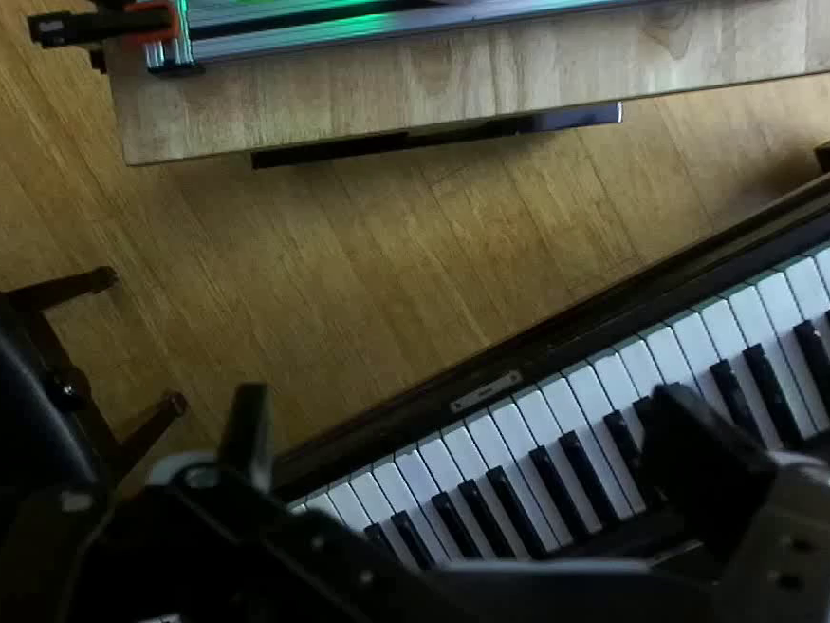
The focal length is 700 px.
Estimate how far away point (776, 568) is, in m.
0.09
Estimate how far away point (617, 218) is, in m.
1.27
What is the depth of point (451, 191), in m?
1.29
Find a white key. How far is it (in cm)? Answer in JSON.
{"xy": [515, 433], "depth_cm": 60.8}
